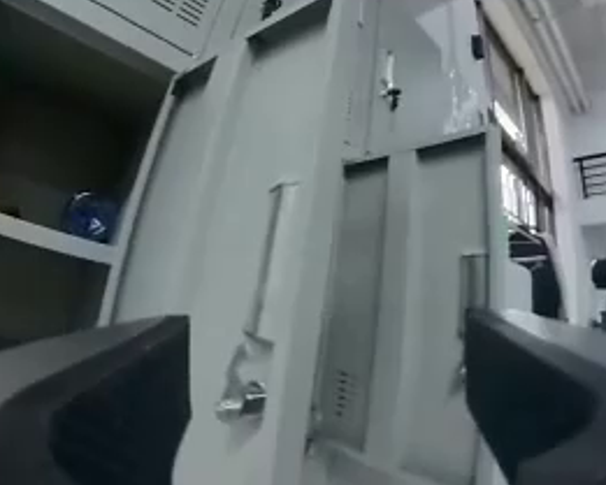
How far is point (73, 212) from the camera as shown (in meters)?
0.437

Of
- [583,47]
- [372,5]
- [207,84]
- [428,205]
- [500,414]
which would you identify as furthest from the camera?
[583,47]

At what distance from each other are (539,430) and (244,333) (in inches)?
6.05

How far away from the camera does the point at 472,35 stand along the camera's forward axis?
2.224 m

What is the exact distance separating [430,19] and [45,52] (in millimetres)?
2126

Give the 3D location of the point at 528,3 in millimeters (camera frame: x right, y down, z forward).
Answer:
(3071, -3094, 3430)

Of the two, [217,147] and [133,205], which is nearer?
[217,147]

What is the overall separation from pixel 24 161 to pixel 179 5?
1.306 ft

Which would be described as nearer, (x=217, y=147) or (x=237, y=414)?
(x=237, y=414)

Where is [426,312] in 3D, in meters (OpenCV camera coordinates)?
(0.139, 0.084, 0.397)

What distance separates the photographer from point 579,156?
15.512ft

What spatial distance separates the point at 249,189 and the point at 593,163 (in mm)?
6638

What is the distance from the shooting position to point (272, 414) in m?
0.169

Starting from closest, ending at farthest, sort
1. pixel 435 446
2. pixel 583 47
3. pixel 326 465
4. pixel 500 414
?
pixel 500 414, pixel 435 446, pixel 326 465, pixel 583 47

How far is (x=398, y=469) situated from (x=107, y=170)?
65.3cm

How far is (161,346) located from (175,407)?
0.017 meters

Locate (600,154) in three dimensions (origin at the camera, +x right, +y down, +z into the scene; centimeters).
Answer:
(488.0, -119.2, 451.0)

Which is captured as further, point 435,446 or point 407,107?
point 407,107

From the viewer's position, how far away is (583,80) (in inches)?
178.23

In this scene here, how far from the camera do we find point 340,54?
19.5 cm

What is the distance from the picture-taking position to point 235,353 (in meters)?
0.197

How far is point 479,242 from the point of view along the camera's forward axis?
0.362m

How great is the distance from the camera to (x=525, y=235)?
2.025 meters
